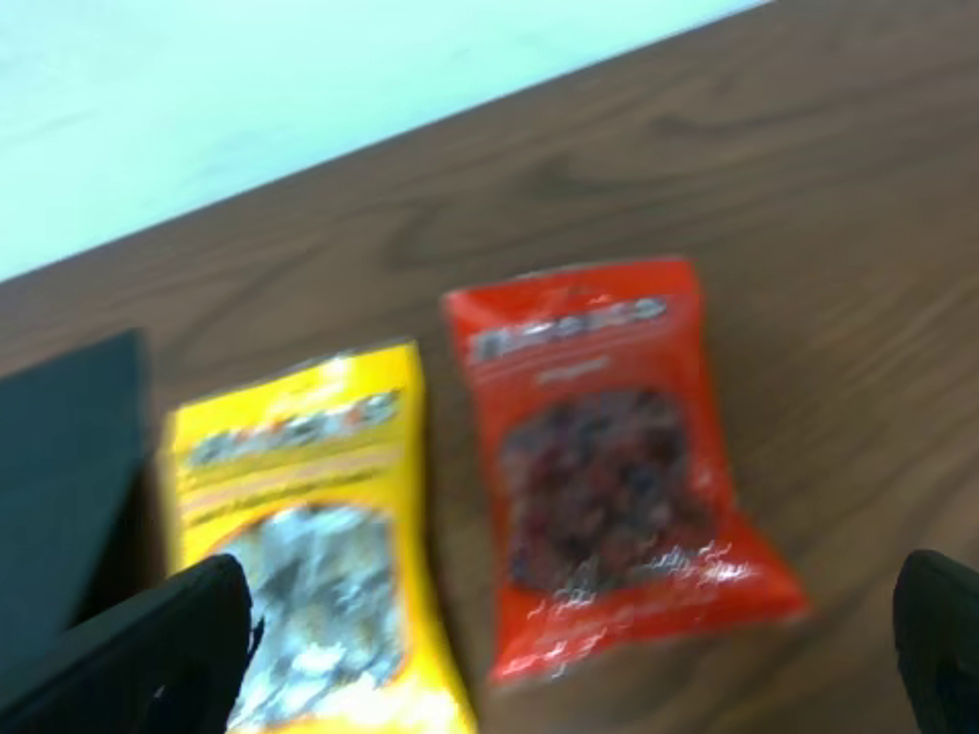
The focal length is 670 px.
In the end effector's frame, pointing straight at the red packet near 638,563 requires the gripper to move down.
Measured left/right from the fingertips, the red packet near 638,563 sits 2.6 centimeters to the right.
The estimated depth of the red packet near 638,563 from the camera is 23.1 centimeters.
